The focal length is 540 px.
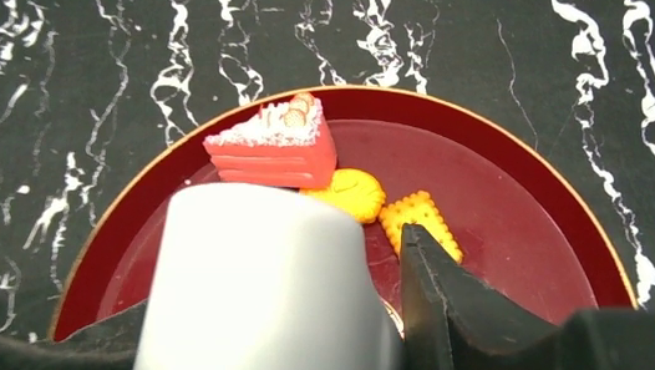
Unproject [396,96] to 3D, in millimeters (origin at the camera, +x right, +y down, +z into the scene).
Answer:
(42, -53, 321)

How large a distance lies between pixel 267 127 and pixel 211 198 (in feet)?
0.70

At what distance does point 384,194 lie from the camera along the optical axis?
30.6cm

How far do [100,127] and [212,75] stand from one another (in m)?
0.08

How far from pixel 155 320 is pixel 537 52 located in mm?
336

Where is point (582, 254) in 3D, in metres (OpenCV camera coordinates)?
(0.142, 0.039, 0.291)

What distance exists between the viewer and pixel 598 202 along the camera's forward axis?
1.016 ft

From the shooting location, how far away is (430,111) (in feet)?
1.05

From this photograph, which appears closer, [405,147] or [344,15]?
[405,147]

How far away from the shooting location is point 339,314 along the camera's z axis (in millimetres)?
89

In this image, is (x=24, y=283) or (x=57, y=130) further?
(x=57, y=130)

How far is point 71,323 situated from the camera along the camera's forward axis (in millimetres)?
298

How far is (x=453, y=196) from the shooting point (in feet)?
1.04

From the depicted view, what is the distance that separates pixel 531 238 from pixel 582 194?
0.146 feet

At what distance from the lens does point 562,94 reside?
33.8 cm

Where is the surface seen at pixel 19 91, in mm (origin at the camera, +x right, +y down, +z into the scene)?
(-210, -64, 380)

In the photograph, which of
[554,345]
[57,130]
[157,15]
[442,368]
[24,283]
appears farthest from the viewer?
[157,15]

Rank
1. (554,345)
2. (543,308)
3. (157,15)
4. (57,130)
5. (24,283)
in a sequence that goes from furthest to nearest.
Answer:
(157,15) → (57,130) → (24,283) → (543,308) → (554,345)

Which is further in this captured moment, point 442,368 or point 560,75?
point 560,75

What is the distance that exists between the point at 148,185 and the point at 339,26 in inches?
6.51

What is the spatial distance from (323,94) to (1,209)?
8.36 inches

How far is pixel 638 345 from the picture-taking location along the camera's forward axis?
0.104 ft

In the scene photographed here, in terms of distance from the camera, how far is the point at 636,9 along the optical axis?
0.35 meters
